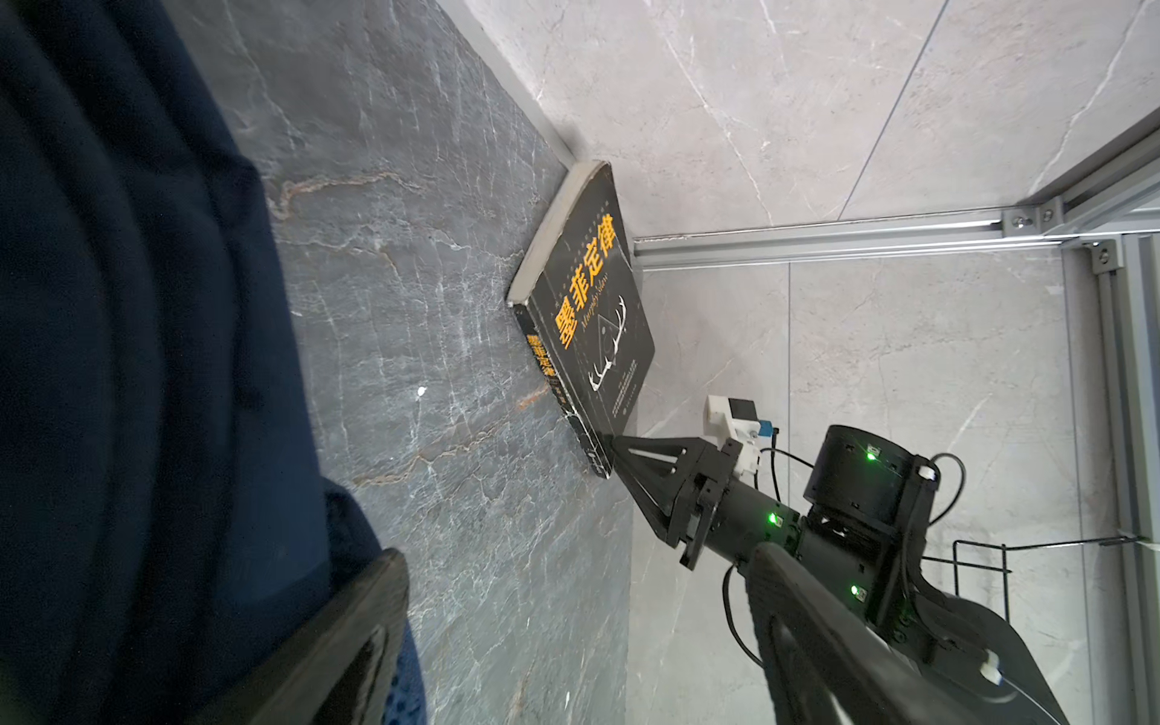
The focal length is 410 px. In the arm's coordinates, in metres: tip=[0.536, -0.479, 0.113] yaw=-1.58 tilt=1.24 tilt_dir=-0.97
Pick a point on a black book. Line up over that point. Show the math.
Black book: pixel (574, 298)
Where the gripper would land: (311, 533)
Error right in the image ≈ 0.159 m
Error up in the image ≈ 0.100 m
Image right, in the arm's axes = (cos(yaw), sin(yaw)) = (cos(-1.58), sin(-1.58)) = (-0.009, -1.000)
Image up, in the arm's axes = (-sin(yaw), cos(yaw)) = (1.000, -0.009)
Move = error right × image right + error up × image up = 0.159 × (-0.009, -1.000) + 0.100 × (1.000, -0.009) = (0.099, -0.160) m
Target = tip + move = (0.536, -0.479) + (0.099, -0.160) = (0.635, -0.639) m
Distance to move = √(0.099² + (-0.160)²) = 0.188 m
Already lined up (within 0.02 m)? 0.188 ≥ 0.02, so no
